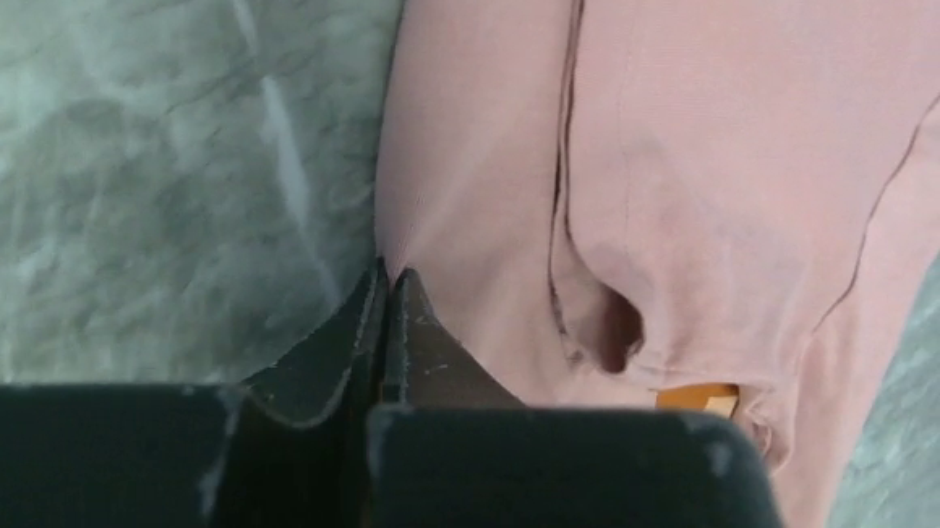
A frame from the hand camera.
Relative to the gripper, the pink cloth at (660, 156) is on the right.
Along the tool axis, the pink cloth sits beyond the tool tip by 4.2 centimetres.
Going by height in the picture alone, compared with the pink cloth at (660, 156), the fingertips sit lower.
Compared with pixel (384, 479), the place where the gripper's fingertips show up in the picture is higher.
